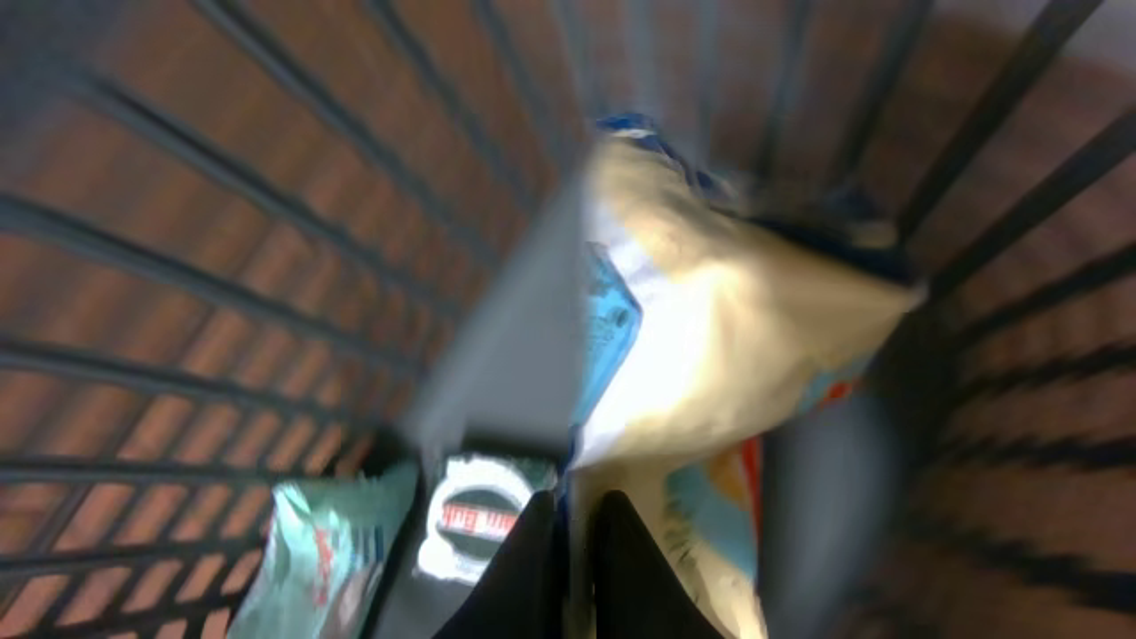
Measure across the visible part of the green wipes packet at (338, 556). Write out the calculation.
Actual span ≈ 5.5 cm
Edge pixels: (269, 534), (382, 570)
Span in pixels = √((382 - 269)² + (570 - 534)²) = 119 px
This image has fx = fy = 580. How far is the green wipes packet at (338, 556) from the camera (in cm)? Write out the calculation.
Depth = focal length · actual span / span in pixels = 580 · 5.5 / 119 = 26.8 cm
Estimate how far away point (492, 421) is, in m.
0.317
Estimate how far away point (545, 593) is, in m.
0.064
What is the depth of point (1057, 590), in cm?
15.2
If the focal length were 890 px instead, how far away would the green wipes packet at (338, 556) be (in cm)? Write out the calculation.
Depth = focal length · actual span / span in pixels = 890 · 5.5 / 119 = 41.1 cm
